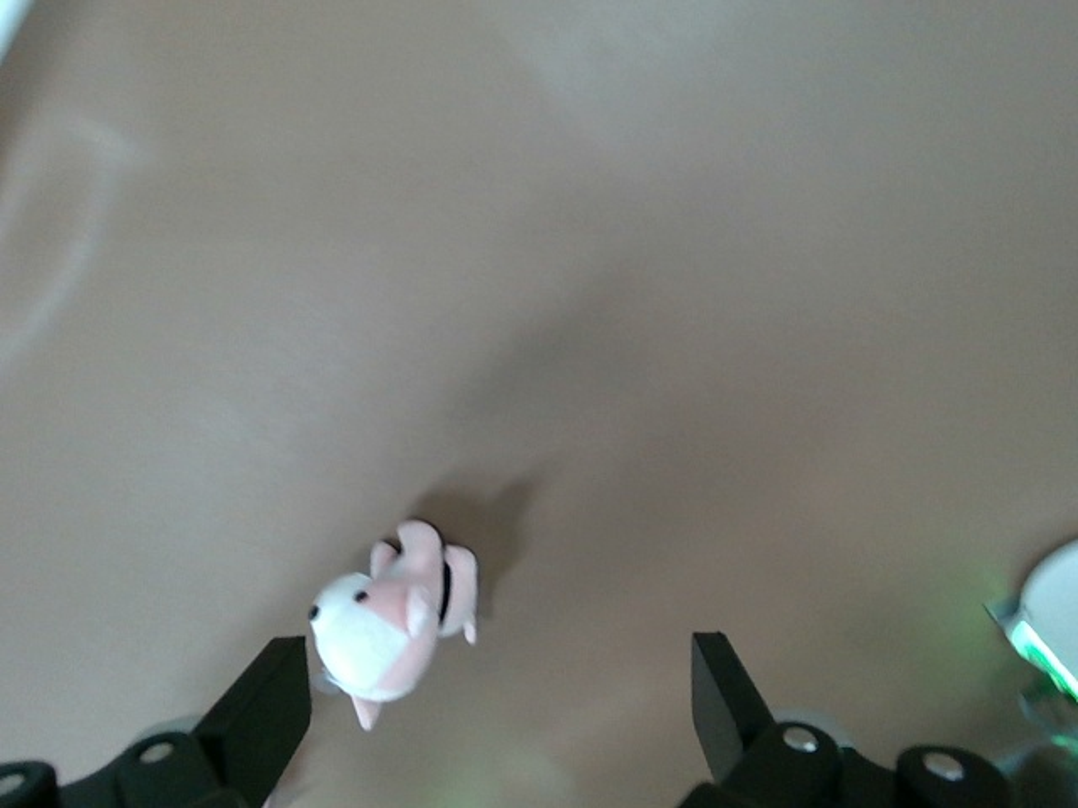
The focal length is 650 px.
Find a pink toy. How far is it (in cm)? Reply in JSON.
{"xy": [379, 623], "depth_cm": 54.7}
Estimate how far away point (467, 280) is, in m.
0.562
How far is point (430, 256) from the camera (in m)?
0.556
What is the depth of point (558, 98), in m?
0.497
